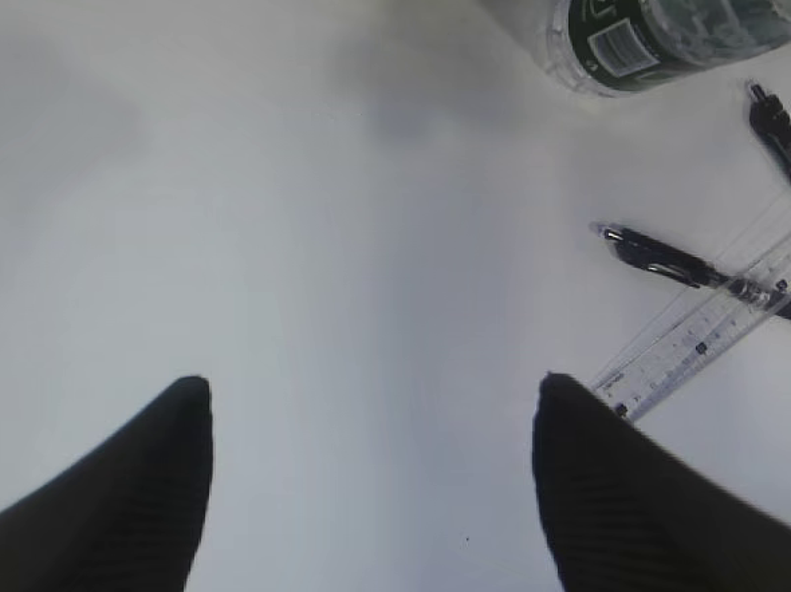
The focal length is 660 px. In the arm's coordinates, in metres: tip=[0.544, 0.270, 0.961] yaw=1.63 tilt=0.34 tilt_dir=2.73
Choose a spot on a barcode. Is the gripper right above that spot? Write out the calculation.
Barcode: at (620, 50)
Going straight down, the gripper lands at: (304, 291)
Error right in the image ≈ 0.120 m
Error up in the image ≈ 0.102 m
Image right, in the arm's axes = (cos(yaw), sin(yaw)) = (cos(1.63), sin(1.63)) = (-0.059, 0.998)
Image up, in the arm's axes = (-sin(yaw), cos(yaw)) = (-0.998, -0.059)
Move = error right × image right + error up × image up = 0.120 × (-0.059, 0.998) + 0.102 × (-0.998, -0.059) = (-0.109, 0.114) m
Goal = tip + move = (0.544, 0.270) + (-0.109, 0.114) = (0.435, 0.384) m
Length of the move = √((-0.109)² + 0.114²) = 0.158 m
Lined up (within 0.02 m)? 0.158 ≥ 0.02, so no
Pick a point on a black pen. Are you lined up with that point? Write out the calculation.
Black pen: at (640, 251)
Going straight down, the gripper lands at: (304, 291)
Error right in the image ≈ 0.164 m
Error up in the image ≈ 0.018 m
Image right, in the arm's axes = (cos(yaw), sin(yaw)) = (cos(1.63), sin(1.63)) = (-0.059, 0.998)
Image up, in the arm's axes = (-sin(yaw), cos(yaw)) = (-0.998, -0.059)
Move = error right × image right + error up × image up = 0.164 × (-0.059, 0.998) + 0.018 × (-0.998, -0.059) = (-0.028, 0.163) m
Goal = tip + move = (0.544, 0.270) + (-0.028, 0.163) = (0.516, 0.433) m
Length of the move = √((-0.028)² + 0.163²) = 0.165 m
Lined up (within 0.02 m)? 0.165 ≥ 0.02, so no
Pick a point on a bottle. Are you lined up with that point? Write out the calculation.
Bottle: at (652, 16)
Going straight down, the gripper lands at: (304, 291)
Error right in the image ≈ 0.118 m
Error up in the image ≈ 0.107 m
Image right, in the arm's axes = (cos(yaw), sin(yaw)) = (cos(1.63), sin(1.63)) = (-0.059, 0.998)
Image up, in the arm's axes = (-sin(yaw), cos(yaw)) = (-0.998, -0.059)
Move = error right × image right + error up × image up = 0.118 × (-0.059, 0.998) + 0.107 × (-0.998, -0.059) = (-0.114, 0.111) m
Goal = tip + move = (0.544, 0.270) + (-0.114, 0.111) = (0.430, 0.381) m
Length of the move = √((-0.114)² + 0.111²) = 0.159 m
Lined up (within 0.02 m)? 0.159 ≥ 0.02, so no
